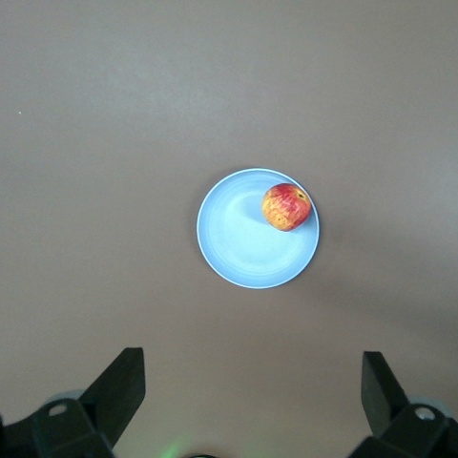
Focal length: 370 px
### What's the offset between my fingertips and the apple at [285, 204], per axis of my own frame (millimeters)? No need to be exact. Tell me briefly.
That's 23 millimetres right, 70 millimetres up and 388 millimetres forward.

